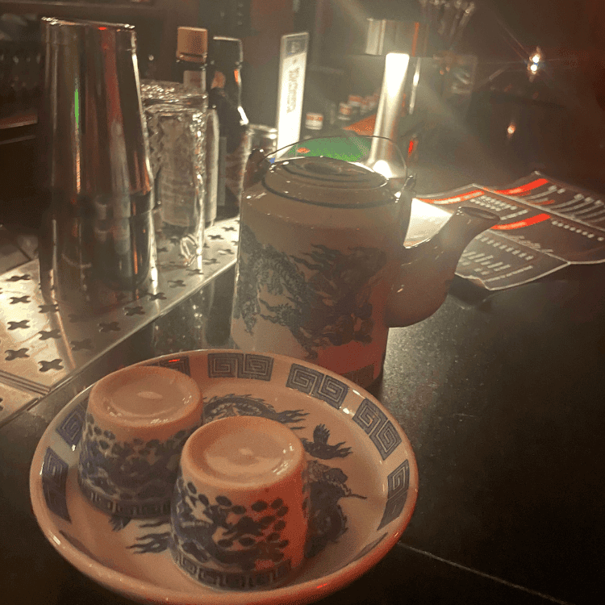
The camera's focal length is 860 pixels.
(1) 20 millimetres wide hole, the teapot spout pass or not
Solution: no
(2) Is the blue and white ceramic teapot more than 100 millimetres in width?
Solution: yes
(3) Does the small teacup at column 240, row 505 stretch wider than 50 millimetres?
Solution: yes
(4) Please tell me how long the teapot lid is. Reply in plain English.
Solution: I'd say 83 millimetres.
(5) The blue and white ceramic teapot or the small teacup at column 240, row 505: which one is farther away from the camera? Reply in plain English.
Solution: My answer is the blue and white ceramic teapot.
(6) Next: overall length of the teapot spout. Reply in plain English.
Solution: close to 105 millimetres
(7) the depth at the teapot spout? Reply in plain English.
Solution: It's about 609 millimetres away.
